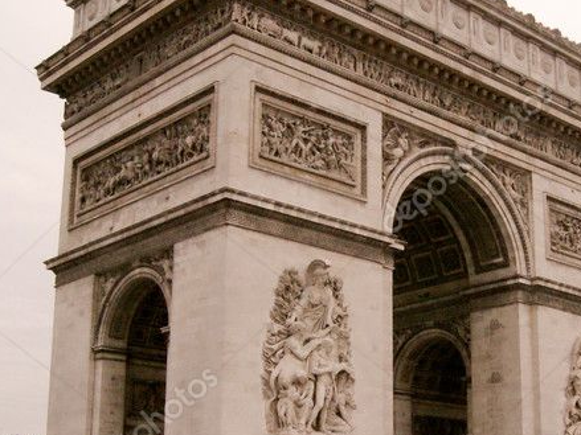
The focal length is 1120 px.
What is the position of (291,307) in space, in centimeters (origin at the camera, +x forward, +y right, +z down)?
(2661, 4, 213)

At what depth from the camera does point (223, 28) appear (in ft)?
90.0

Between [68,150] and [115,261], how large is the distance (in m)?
5.07

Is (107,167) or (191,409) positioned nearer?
(191,409)

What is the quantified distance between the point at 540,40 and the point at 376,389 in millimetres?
14349

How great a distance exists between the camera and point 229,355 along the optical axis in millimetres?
25175

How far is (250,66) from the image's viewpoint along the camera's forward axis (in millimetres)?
27130

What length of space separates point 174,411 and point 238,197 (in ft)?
17.1

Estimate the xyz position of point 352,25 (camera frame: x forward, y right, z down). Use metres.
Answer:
(29.40, 1.64, -5.04)

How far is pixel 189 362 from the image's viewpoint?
26.1m

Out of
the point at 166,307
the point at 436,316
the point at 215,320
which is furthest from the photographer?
the point at 436,316

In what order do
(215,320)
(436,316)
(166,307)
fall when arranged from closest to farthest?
(215,320) < (166,307) < (436,316)

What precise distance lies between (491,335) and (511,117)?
6.83 m

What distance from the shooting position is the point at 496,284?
33.6m

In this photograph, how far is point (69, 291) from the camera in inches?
1245

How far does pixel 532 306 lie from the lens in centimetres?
3352

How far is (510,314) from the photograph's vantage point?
33272mm

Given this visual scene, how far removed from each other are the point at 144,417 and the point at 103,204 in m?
5.90

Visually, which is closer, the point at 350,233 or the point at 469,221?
the point at 350,233

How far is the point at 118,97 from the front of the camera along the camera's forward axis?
1237 inches

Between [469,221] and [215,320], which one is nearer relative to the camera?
[215,320]

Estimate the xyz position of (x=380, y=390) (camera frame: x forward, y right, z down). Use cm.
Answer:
(2816, 228, 439)

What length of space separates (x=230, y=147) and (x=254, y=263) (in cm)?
278
